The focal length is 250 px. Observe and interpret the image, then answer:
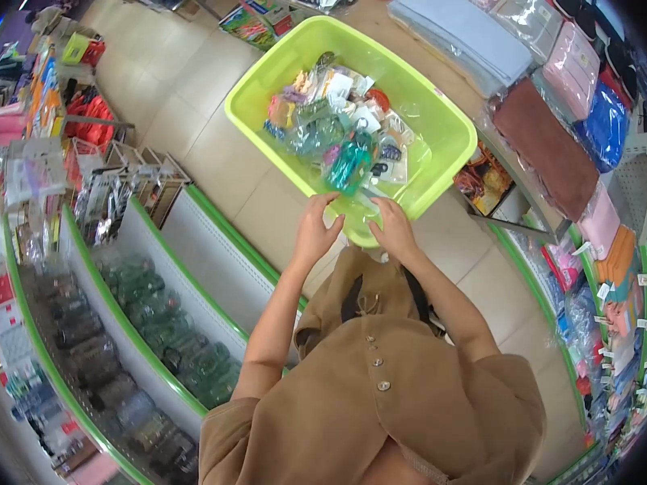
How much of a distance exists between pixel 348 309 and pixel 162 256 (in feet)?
3.03

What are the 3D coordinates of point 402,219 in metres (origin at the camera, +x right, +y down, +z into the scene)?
(0.148, -0.044, 0.451)

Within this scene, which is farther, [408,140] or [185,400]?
[408,140]

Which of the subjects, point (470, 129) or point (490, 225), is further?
point (490, 225)

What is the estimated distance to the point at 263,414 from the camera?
7.49 inches

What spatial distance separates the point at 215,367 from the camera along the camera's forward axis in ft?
2.87

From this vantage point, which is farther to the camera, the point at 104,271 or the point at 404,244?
the point at 104,271

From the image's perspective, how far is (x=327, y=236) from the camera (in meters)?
0.42

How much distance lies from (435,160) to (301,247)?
579 mm

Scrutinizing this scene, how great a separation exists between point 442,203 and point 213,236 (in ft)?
4.17

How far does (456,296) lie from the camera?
1.218 ft

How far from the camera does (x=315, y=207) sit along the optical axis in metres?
0.42

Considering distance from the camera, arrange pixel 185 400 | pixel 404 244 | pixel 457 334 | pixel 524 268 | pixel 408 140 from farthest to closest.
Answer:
1. pixel 524 268
2. pixel 408 140
3. pixel 185 400
4. pixel 404 244
5. pixel 457 334

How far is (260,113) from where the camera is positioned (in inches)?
25.79

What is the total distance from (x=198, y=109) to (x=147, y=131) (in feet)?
1.90

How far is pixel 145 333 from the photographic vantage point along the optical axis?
753 millimetres

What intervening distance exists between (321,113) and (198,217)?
988mm

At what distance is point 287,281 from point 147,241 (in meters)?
0.96

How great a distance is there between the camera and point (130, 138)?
1.51 meters

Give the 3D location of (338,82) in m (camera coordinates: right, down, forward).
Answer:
(0.050, -0.481, 0.633)

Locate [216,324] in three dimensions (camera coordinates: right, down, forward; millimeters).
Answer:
(-451, 349, 945)

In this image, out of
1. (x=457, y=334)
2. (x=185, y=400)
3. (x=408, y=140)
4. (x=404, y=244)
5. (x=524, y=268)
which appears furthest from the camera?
(x=524, y=268)

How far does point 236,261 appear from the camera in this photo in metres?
1.27
